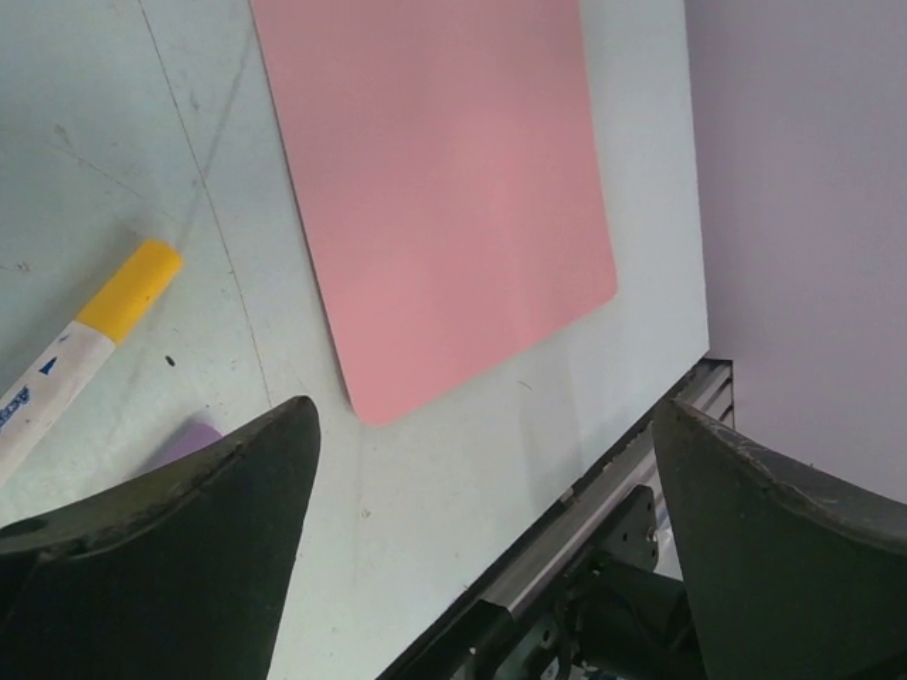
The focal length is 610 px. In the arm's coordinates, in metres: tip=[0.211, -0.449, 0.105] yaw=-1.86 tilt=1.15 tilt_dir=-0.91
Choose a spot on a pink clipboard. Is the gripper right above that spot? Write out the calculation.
Pink clipboard: at (432, 88)
Where the gripper would land: (260, 387)
Error right in the picture ≈ 0.081 m
Error up in the picture ≈ 0.122 m
Picture right, in the arm's axes = (cos(yaw), sin(yaw)) = (cos(-1.86), sin(-1.86)) = (-0.285, -0.958)
Picture up, in the arm's axes = (-sin(yaw), cos(yaw)) = (0.958, -0.285)
Move = error right * picture right + error up * picture up = 0.081 * (-0.285, -0.958) + 0.122 * (0.958, -0.285) = (0.094, -0.112) m
Target = tip + move = (0.211, -0.449) + (0.094, -0.112) = (0.305, -0.561) m
Distance to move = sqrt(0.094^2 + (-0.112)^2) = 0.146 m
Lined up (within 0.02 m)? 0.146 >= 0.02, so no
